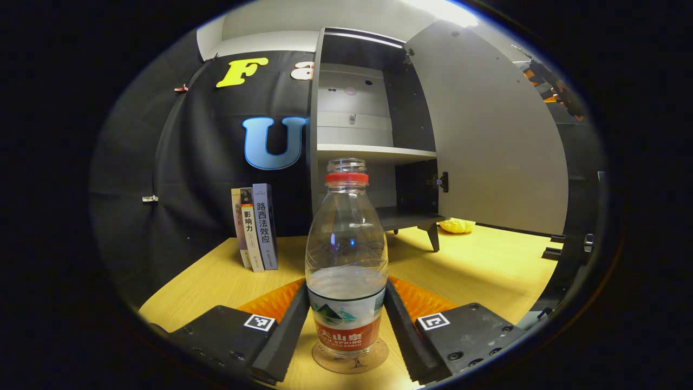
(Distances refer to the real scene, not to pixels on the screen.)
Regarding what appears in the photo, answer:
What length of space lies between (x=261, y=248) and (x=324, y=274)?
0.36 metres

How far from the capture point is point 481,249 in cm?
42.2

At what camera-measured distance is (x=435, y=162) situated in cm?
45.4

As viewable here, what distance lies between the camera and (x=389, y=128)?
0.69 metres

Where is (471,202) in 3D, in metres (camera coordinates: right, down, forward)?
(0.301, 0.017, 0.336)

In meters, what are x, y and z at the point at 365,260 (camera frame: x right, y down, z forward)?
(0.012, 0.044, 0.099)

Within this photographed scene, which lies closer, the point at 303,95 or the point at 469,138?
the point at 469,138

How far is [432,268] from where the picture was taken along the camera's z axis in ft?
1.23

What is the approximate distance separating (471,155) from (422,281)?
35.4 cm

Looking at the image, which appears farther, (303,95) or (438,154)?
(303,95)

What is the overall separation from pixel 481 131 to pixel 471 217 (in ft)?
0.77

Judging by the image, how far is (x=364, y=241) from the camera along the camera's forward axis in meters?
0.10

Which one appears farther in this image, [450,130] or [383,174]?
[383,174]

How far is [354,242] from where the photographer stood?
10.1 centimetres

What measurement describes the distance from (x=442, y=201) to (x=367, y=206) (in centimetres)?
41.5

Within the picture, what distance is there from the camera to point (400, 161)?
546 mm

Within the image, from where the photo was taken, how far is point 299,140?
744 millimetres
